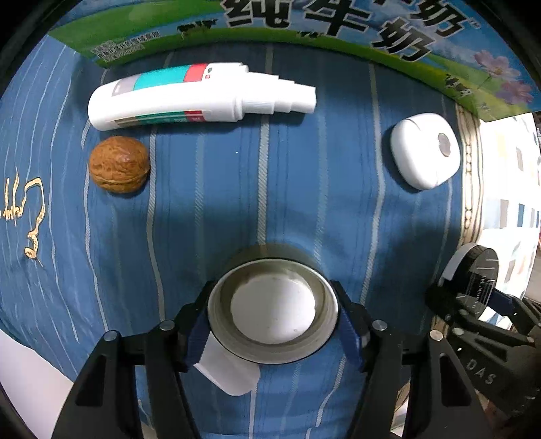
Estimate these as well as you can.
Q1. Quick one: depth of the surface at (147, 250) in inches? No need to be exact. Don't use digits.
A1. five inches

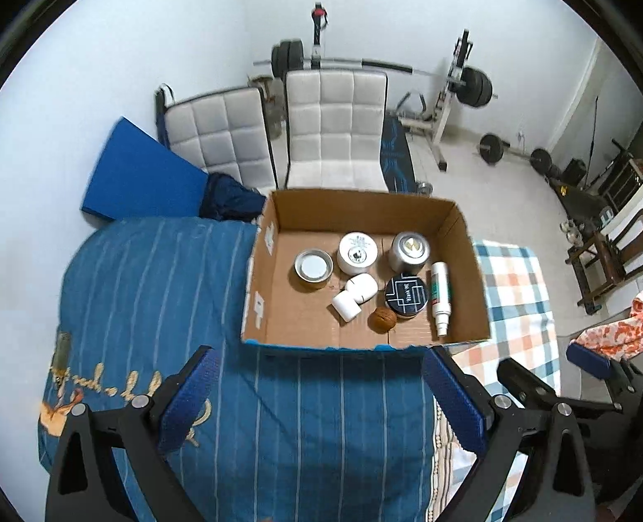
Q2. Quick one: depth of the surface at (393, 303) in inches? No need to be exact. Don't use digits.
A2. sixteen inches

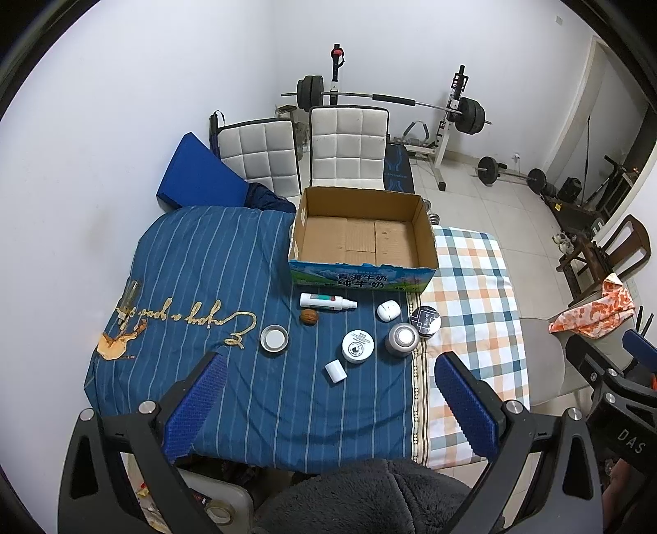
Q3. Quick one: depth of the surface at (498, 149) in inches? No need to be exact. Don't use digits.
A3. seventy-eight inches

